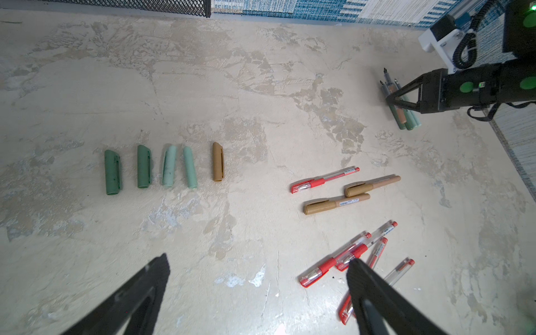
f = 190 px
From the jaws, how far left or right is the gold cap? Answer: 5.7 cm to the left, roughly.
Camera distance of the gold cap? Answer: It's 29.1 cm away.
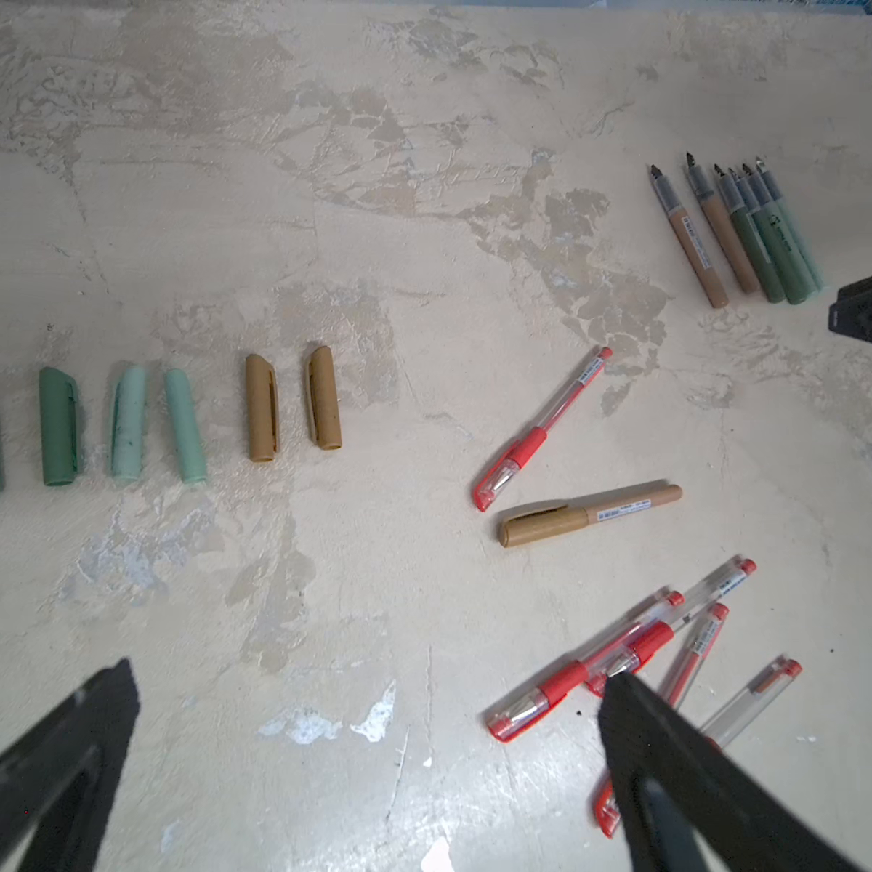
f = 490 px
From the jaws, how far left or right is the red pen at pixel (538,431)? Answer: 11.4 cm to the right, roughly.
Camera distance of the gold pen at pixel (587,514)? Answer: It's 30.4 cm away.
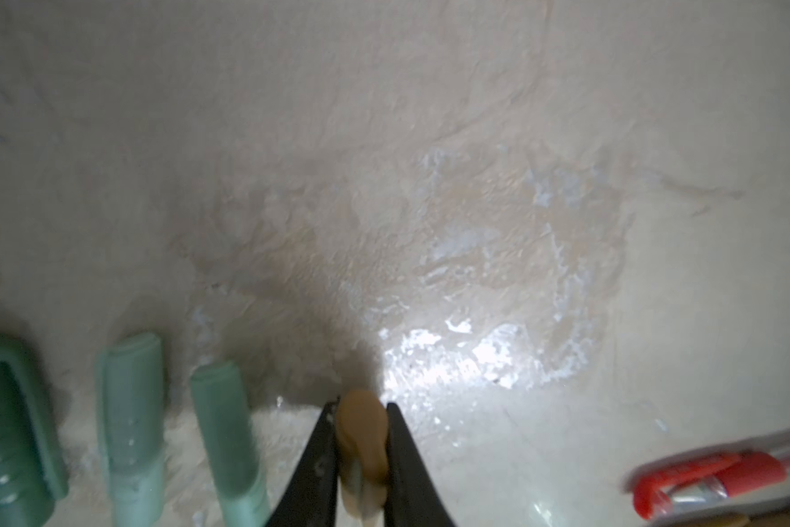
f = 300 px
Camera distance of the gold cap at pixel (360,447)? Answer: It's 7.0 cm away.
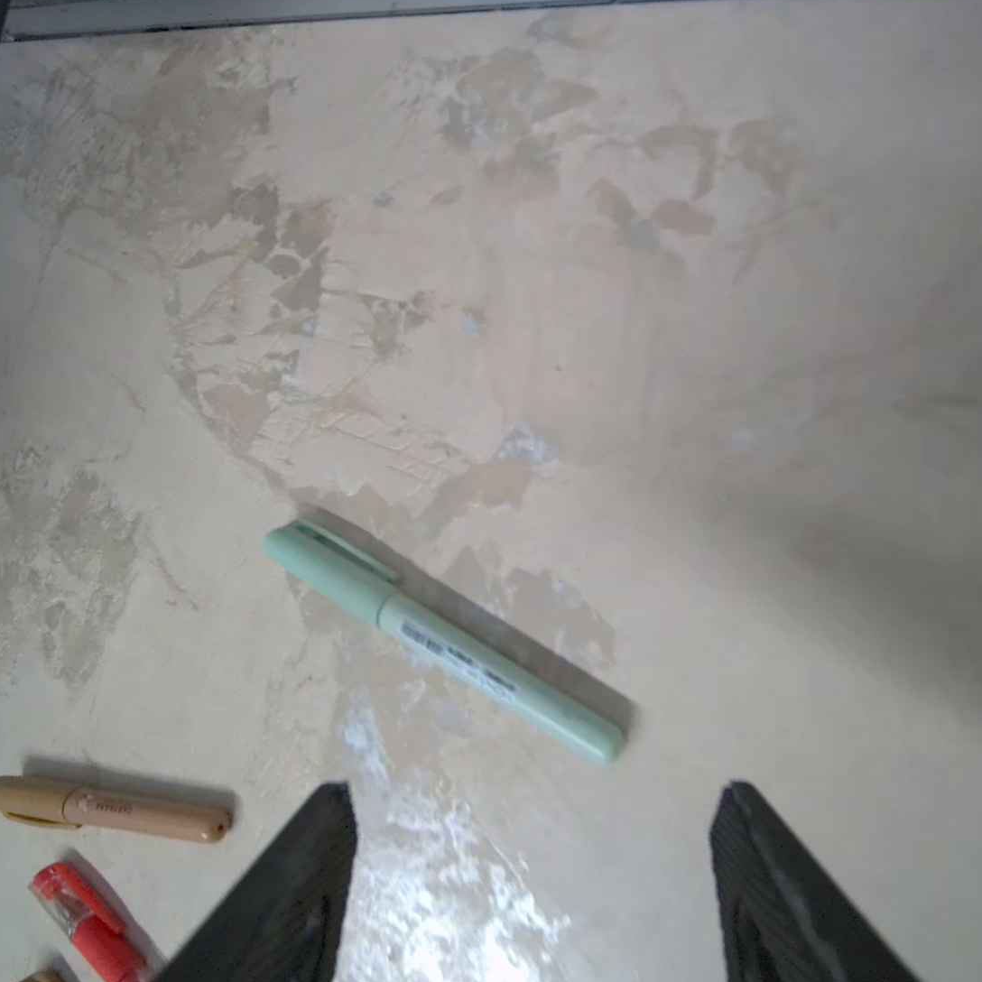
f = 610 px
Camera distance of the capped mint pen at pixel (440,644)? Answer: It's 17.8 cm away.
